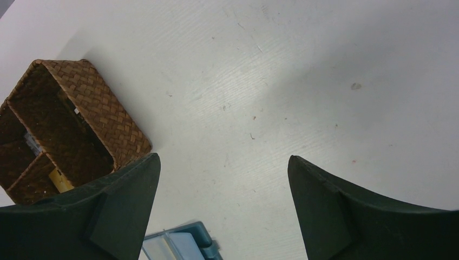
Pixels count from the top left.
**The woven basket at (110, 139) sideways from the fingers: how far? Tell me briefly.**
From here, 16.2 cm left.

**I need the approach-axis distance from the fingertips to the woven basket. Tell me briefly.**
Approximately 12.0 cm.

